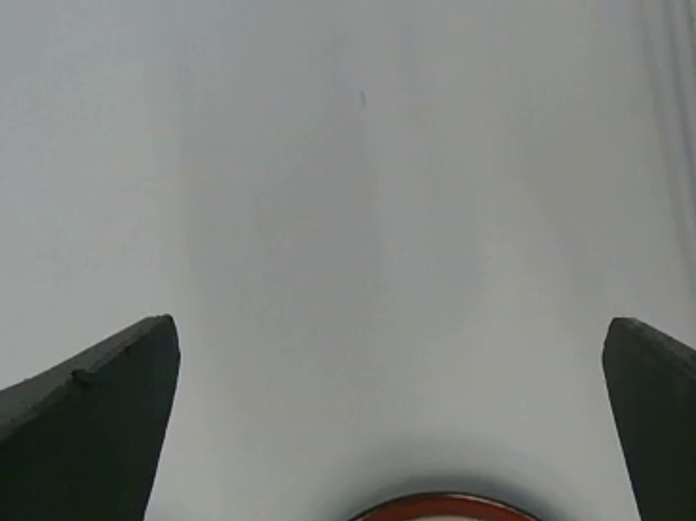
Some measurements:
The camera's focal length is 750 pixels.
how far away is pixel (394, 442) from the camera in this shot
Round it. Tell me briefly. In camera coordinates, pixel (394, 442) has a depth of 17 in.
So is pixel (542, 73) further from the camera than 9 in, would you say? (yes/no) Yes.
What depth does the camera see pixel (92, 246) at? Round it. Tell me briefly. Pixel (92, 246) is at a depth of 20 in.
